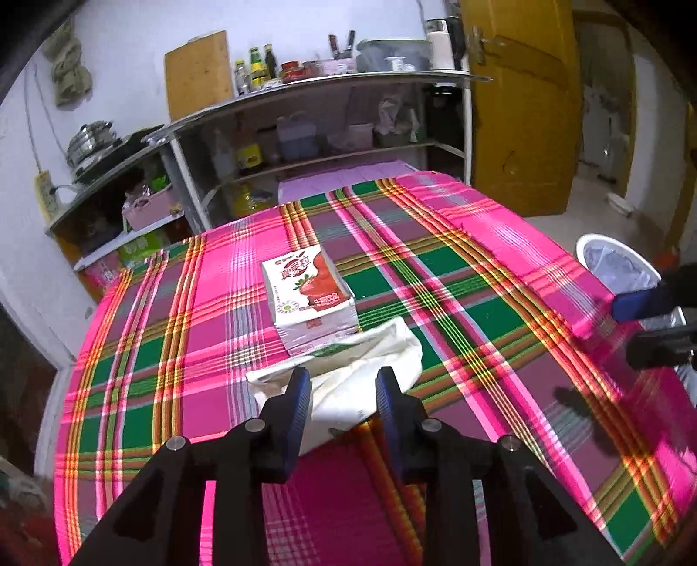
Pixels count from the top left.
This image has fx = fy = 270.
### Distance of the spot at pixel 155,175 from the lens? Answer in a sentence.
The camera is separated from the spot at pixel 155,175 by 679 mm.

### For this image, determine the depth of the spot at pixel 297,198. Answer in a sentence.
Seen from the camera, the spot at pixel 297,198 lies at a depth of 861 mm.

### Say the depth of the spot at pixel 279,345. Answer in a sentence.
From the lens, the spot at pixel 279,345 is about 189 mm away.

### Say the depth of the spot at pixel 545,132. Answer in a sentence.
Seen from the camera, the spot at pixel 545,132 lies at a depth of 856 mm.

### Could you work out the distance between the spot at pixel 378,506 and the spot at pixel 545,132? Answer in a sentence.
In the real scene, the spot at pixel 378,506 and the spot at pixel 545,132 are separated by 1590 mm, point to point.

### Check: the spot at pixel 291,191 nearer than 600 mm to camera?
no

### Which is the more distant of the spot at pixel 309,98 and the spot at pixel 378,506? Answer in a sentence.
As for the spot at pixel 309,98 and the spot at pixel 378,506, the farther away is the spot at pixel 309,98.

